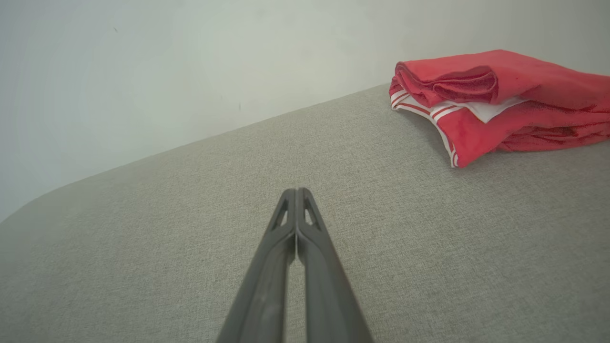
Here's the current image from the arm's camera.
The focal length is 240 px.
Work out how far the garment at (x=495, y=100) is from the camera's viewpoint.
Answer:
about 6.7 inches
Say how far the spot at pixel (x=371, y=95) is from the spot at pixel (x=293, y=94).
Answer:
about 10.2 inches
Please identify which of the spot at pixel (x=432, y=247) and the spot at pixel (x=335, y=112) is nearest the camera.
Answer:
the spot at pixel (x=432, y=247)
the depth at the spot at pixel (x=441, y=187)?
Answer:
about 8.1 inches
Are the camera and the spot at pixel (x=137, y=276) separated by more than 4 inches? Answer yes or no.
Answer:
yes
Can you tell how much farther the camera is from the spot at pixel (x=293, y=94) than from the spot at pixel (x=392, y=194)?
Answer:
about 15.5 inches
